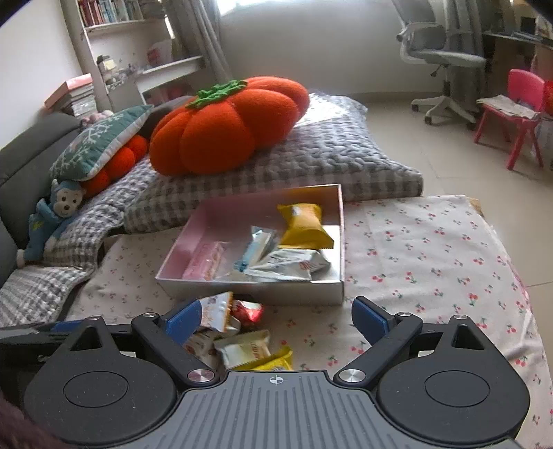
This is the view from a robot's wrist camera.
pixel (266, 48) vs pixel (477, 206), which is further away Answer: That's pixel (266, 48).
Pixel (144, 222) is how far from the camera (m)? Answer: Depth: 0.512 meters.
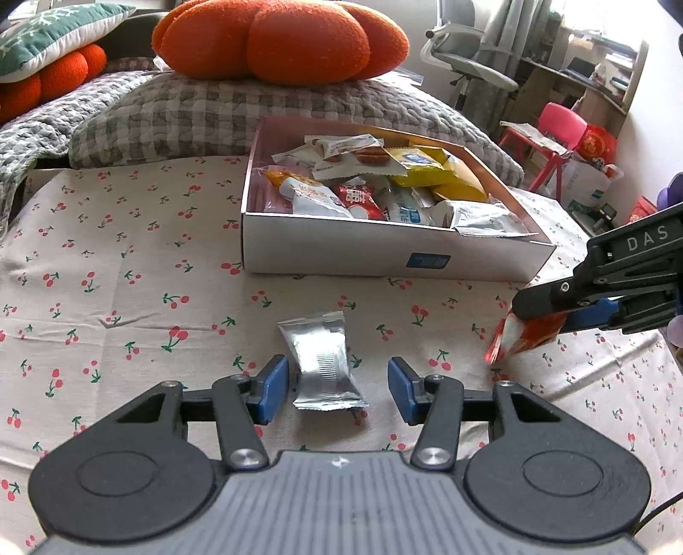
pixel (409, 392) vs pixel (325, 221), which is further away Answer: That's pixel (325, 221).
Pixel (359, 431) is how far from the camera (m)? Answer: Depth: 0.147 meters.
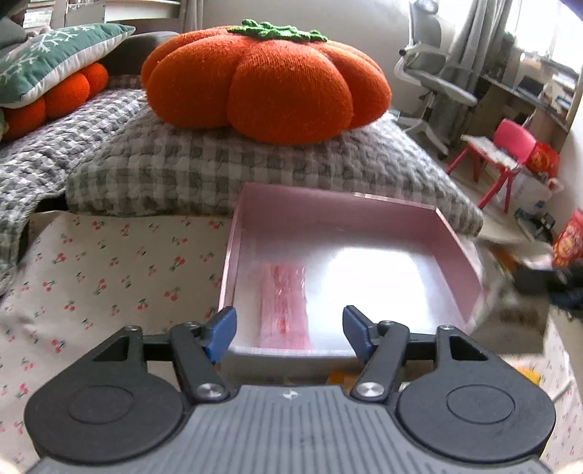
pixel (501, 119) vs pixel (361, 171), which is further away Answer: That's pixel (501, 119).
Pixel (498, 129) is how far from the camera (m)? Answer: Depth: 1.139 meters.
